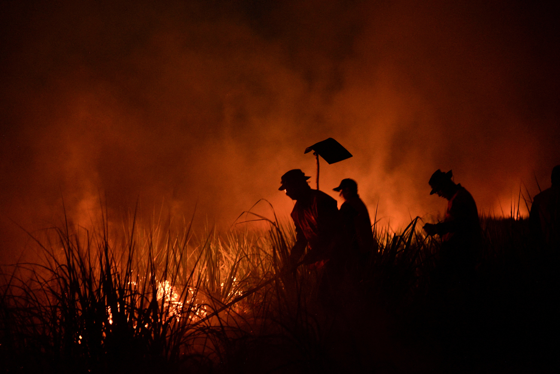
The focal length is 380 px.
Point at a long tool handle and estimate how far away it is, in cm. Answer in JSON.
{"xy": [239, 298], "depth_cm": 354.5}
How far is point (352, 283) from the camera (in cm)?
428.1
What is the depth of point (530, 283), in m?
4.33
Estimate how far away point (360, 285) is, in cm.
425.6
